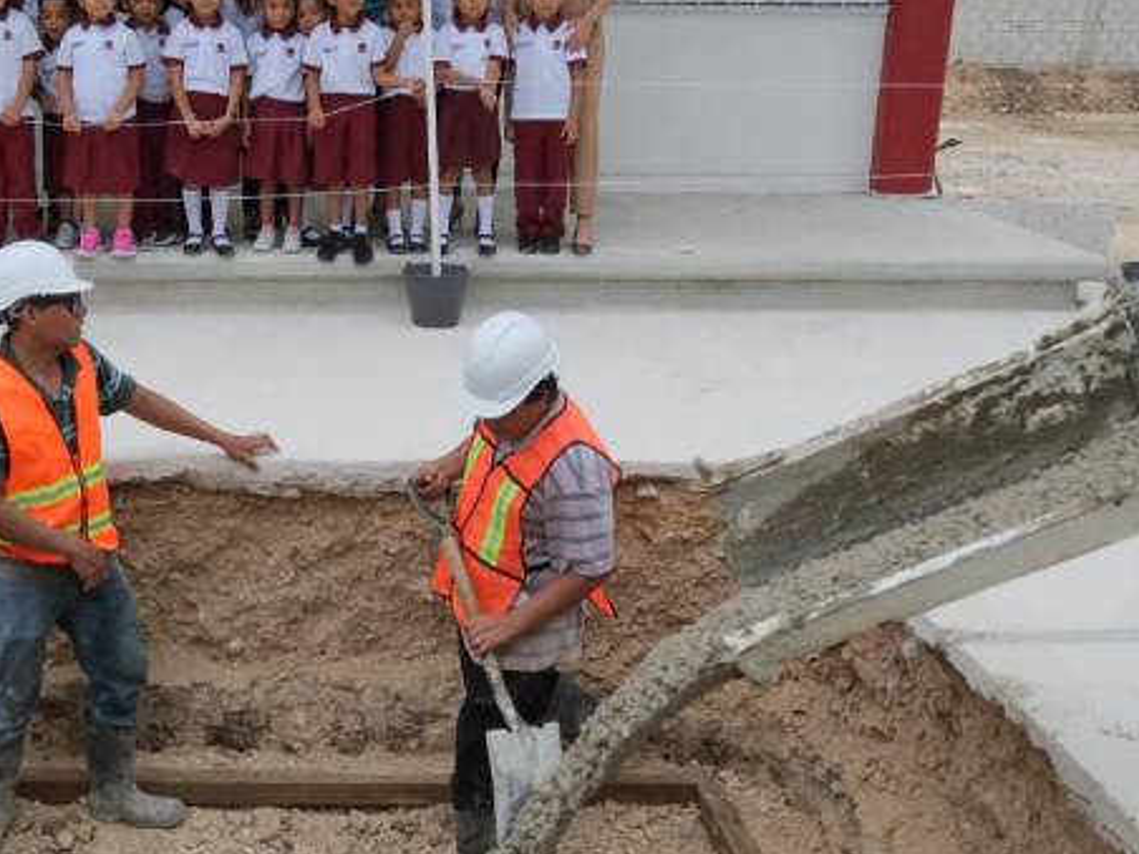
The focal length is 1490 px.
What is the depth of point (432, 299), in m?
6.336
